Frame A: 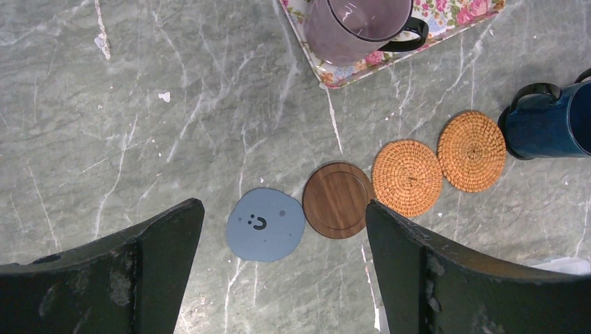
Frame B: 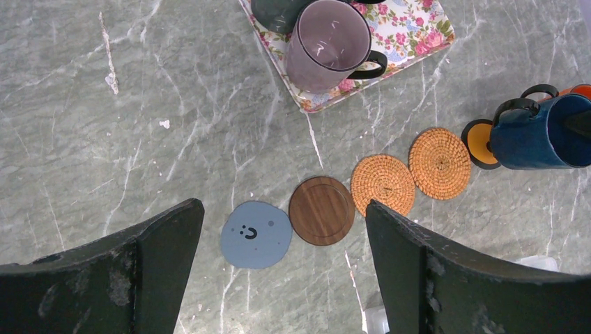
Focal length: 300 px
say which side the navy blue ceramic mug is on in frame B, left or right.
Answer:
Right.
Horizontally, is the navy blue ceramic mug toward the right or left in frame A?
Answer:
Right.
